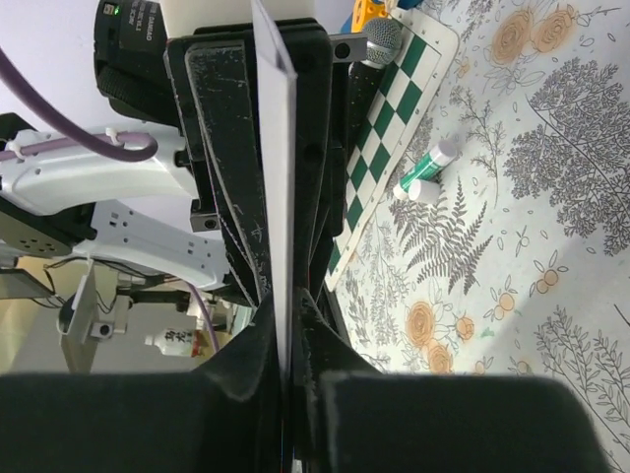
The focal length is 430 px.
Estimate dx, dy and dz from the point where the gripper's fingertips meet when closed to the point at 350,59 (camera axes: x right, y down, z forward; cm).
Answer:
(2.3, -9.1, 2.4)

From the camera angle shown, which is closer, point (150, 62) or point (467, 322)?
point (150, 62)

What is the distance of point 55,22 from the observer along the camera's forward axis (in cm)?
65.0

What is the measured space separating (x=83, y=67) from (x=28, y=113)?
14.1 cm

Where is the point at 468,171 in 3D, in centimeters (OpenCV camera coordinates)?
(12.2, -5.2, 34.9)

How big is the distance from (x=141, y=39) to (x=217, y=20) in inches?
3.56

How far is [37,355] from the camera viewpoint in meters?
2.298

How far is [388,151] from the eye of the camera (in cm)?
48.1

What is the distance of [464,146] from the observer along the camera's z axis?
358mm

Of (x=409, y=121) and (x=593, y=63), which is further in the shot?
(x=409, y=121)

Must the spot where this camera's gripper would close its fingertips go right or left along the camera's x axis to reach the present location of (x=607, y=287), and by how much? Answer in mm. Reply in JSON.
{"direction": "right", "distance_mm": 162}

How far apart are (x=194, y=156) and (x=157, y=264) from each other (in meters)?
0.373

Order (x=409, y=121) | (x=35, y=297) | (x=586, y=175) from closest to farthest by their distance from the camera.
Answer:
(x=586, y=175)
(x=409, y=121)
(x=35, y=297)

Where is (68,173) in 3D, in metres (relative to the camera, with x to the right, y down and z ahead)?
(-0.198, -0.050, 0.330)

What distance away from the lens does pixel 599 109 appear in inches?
9.85

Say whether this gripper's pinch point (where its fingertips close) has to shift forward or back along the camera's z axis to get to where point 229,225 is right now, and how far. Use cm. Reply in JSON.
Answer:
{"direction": "forward", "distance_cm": 3.9}

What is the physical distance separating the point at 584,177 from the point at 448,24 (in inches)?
9.11

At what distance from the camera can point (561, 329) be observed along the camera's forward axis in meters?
0.249

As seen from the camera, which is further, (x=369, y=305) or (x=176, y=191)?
(x=369, y=305)

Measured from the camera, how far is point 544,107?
287 mm

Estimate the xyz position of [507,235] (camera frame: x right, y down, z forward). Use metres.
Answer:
(0.132, -0.001, 0.300)

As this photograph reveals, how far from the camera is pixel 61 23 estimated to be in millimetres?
652

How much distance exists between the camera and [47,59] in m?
0.679

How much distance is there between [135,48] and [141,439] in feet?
0.777

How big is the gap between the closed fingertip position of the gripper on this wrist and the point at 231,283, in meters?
0.448

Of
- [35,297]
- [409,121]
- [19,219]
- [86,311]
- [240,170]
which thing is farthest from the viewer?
[35,297]

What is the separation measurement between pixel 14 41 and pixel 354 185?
59.7 cm
